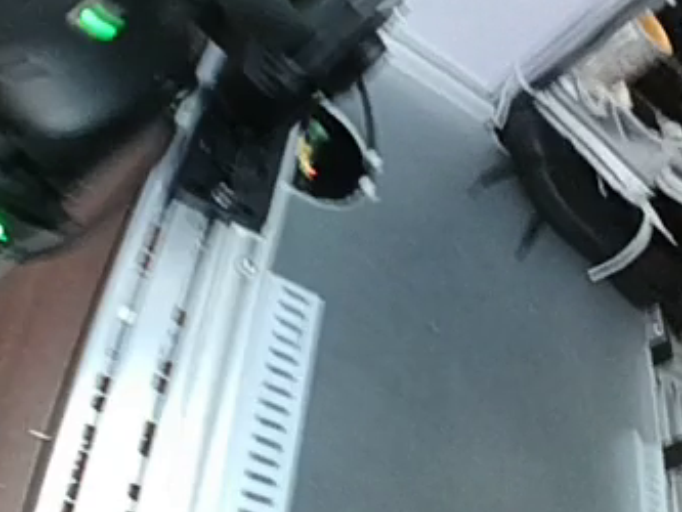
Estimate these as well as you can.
(1) Taking pixel x=128, y=173 as the closer one, how much farther is pixel x=656, y=441?
a. 0.11 m
b. 0.17 m
c. 0.28 m
Solution: b
(2) At what distance from the camera does pixel x=248, y=500 appear?
a. 0.22 m
b. 0.35 m
Solution: b
(3) From the camera's point of view, is pixel x=508, y=381 or pixel x=541, y=246 farther away?
a. pixel x=541, y=246
b. pixel x=508, y=381
Solution: a
(4) Distance of pixel x=3, y=308 from the lens?
a. 0.71 m
b. 0.33 m
Solution: b
(5) How far from the camera would you say pixel x=330, y=281 is?
a. 0.45 m
b. 0.22 m
Solution: a
